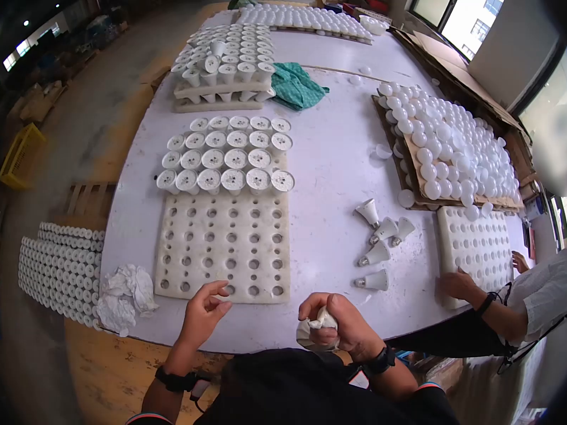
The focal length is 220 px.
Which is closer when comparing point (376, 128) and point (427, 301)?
point (427, 301)

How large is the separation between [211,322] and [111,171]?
1670 millimetres

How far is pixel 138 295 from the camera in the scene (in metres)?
0.46

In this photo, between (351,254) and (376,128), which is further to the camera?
(376,128)

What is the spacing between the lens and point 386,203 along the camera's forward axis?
2.307 feet

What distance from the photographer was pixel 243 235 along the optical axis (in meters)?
0.58

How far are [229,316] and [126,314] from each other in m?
0.30

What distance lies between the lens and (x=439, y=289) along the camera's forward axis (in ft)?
1.88

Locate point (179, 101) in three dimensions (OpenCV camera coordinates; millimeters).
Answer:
(-420, -452, 728)

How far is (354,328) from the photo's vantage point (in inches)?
9.59

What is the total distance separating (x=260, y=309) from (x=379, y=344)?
1.096ft

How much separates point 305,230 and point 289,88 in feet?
1.85

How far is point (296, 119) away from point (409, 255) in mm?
645

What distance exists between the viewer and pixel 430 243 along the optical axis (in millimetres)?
656

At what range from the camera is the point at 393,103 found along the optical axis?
29.16 inches

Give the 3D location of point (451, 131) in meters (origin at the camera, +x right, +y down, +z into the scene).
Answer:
(0.707, -0.337, 0.665)

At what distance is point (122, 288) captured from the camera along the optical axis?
1.462ft

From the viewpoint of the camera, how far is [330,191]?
0.68m

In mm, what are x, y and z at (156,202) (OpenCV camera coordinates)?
(-408, -33, 616)

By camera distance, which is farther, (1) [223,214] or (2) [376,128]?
(2) [376,128]

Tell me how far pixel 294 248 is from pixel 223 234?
0.20m
